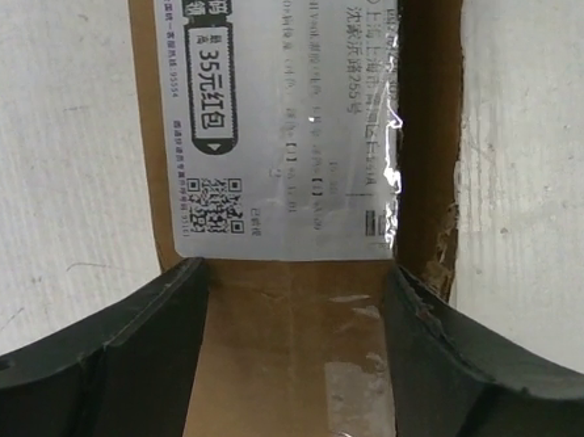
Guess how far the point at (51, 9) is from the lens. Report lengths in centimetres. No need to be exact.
20 centimetres
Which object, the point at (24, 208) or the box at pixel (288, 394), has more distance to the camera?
the point at (24, 208)
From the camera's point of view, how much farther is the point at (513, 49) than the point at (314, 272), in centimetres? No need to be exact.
6 centimetres
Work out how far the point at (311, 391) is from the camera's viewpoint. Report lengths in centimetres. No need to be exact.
15 centimetres
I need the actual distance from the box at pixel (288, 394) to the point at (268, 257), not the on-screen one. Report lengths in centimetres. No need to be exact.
4 centimetres
